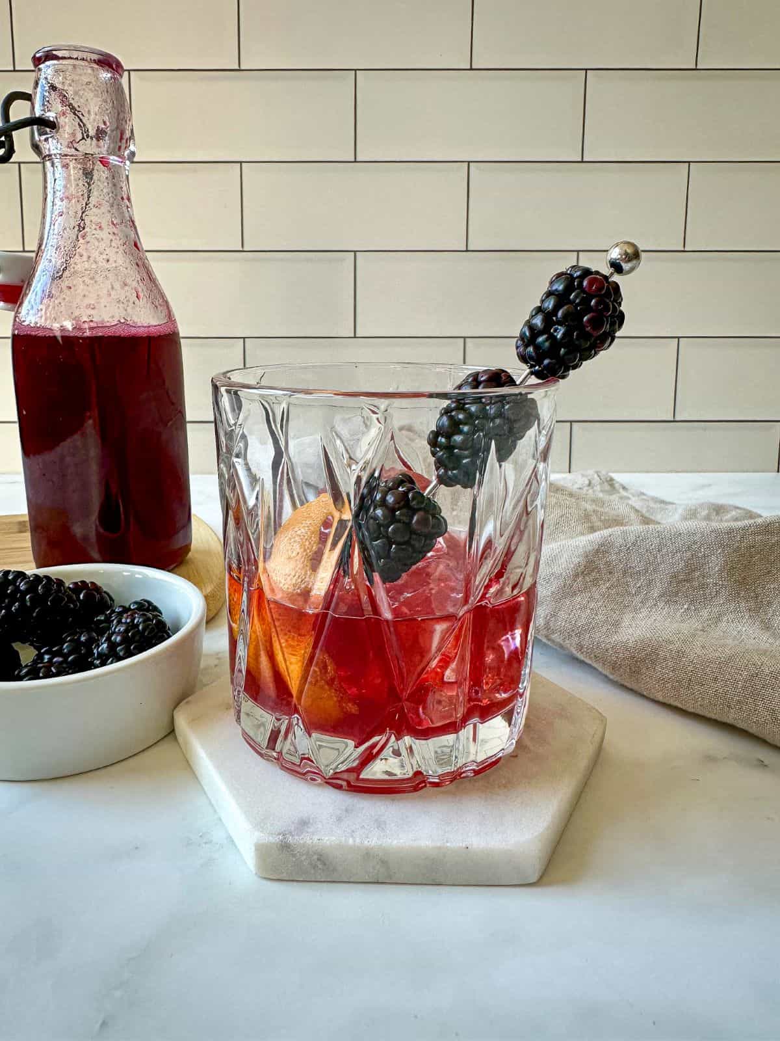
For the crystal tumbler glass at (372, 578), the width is 7.5 cm.
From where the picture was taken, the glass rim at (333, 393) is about 28.1 cm away.
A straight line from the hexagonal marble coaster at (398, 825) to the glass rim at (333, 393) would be 10.3 cm long.
